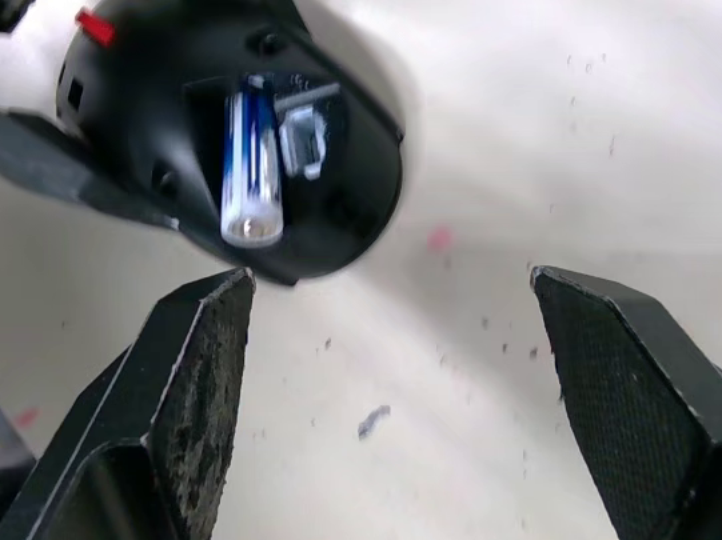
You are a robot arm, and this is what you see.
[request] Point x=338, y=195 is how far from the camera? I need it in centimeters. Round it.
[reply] The z-distance from the camera to point x=338, y=195 is 12 cm.
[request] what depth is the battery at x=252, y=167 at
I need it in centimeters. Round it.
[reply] The battery at x=252, y=167 lies at roughly 12 cm from the camera.
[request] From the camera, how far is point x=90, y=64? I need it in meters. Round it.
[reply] The depth of point x=90, y=64 is 0.13 m.
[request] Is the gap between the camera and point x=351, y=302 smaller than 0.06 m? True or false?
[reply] false
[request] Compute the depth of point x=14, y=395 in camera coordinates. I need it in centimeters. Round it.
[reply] Looking through the camera, point x=14, y=395 is about 16 cm away.
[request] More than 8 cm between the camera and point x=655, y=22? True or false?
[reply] true
